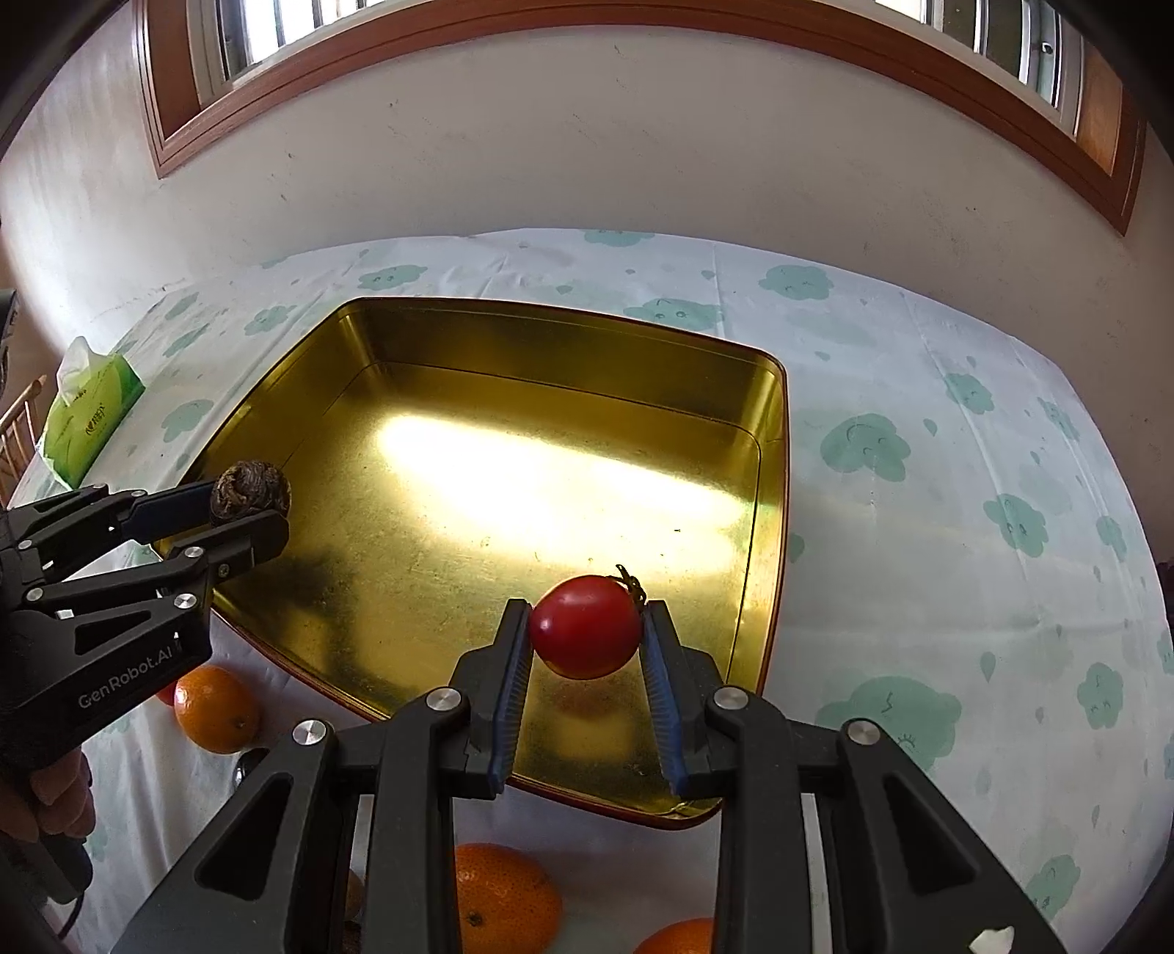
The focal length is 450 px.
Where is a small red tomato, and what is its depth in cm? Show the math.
Position in the image: (585, 627)
Edges: (581, 576), (593, 678)
Apparent size = √((593 - 581)² + (678 - 576)²) = 103 px
True size ≈ 2.6 cm
Distance from the camera = focal length × true size / apparent size = 450 × 2.6 / 103 = 11.4 cm
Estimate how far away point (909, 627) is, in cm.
15.1
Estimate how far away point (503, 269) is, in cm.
32.0
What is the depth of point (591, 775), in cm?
12.8
